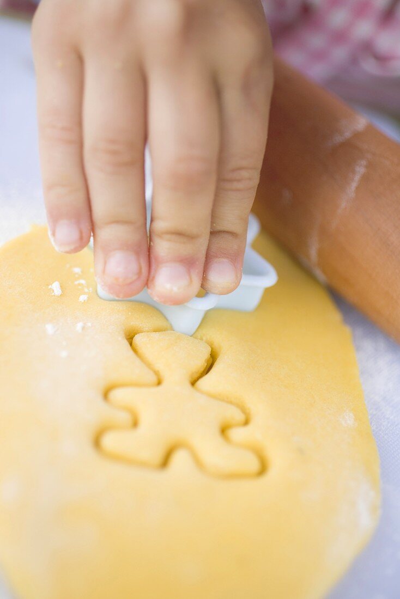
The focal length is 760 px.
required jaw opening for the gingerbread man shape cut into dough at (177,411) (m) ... 0.037
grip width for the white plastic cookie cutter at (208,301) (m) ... 0.047
